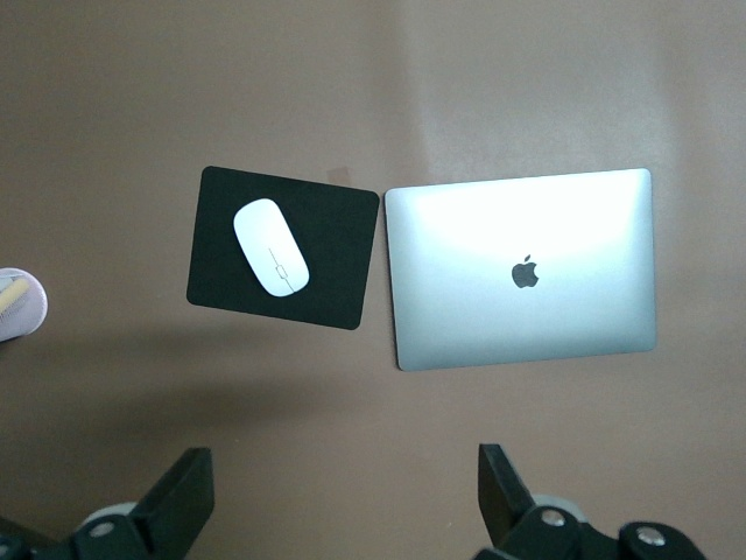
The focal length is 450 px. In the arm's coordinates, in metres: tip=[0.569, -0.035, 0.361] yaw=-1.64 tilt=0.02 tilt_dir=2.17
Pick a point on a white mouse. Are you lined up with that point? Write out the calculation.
White mouse: at (275, 259)
Going straight down, the gripper lands at: (373, 306)
Error right in the picture ≈ -0.107 m
Error up in the picture ≈ 0.058 m
Picture right, in the arm's axes = (cos(yaw), sin(yaw)) = (cos(-1.64), sin(-1.64)) = (-0.069, -0.998)
Picture up, in the arm's axes = (-sin(yaw), cos(yaw)) = (0.998, -0.069)
Move = error right × picture right + error up × picture up = -0.107 × (-0.069, -0.998) + 0.058 × (0.998, -0.069) = (0.065, 0.103) m
New position = tip + move = (0.569, -0.035) + (0.065, 0.103) = (0.634, 0.068) m
Distance to move = √(0.065² + 0.103²) = 0.122 m
Lined up (within 0.02 m)? 0.122 ≥ 0.02, so no
